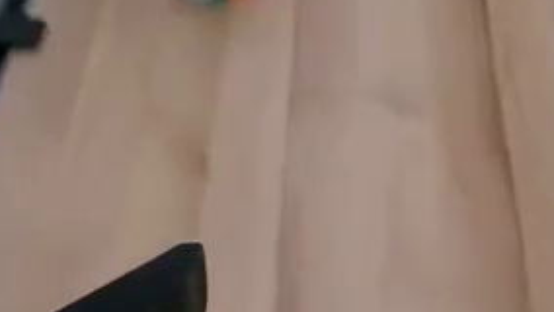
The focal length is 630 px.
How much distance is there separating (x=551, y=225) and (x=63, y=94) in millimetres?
318

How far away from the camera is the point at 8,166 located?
1.334 ft

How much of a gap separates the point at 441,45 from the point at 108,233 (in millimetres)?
246

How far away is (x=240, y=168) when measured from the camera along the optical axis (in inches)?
15.30

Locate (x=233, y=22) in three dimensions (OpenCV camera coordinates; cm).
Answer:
(-2.9, -9.4, 45.5)

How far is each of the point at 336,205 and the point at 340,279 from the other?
46mm

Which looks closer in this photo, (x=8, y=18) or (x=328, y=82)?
(x=328, y=82)

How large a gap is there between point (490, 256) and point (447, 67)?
13.8cm

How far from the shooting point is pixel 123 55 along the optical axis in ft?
1.47

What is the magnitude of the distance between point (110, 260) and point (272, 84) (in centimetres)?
14.9

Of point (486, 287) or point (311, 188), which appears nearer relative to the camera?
point (486, 287)

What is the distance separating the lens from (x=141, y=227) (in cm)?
37.4

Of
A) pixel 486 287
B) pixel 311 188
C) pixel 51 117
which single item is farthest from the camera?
pixel 51 117

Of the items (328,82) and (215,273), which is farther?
(328,82)

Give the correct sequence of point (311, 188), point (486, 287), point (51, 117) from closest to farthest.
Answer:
point (486, 287)
point (311, 188)
point (51, 117)

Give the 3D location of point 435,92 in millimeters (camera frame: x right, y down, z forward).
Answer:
(105, -41, 405)

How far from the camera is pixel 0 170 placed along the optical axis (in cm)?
40.5

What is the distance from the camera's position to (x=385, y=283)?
0.34 m

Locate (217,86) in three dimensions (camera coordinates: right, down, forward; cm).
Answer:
(-3.7, -4.6, 42.5)

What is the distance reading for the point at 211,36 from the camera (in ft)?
1.48

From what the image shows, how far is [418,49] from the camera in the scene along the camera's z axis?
1.397 ft

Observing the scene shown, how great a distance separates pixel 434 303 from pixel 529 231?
0.07m

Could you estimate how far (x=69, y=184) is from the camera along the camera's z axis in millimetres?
395
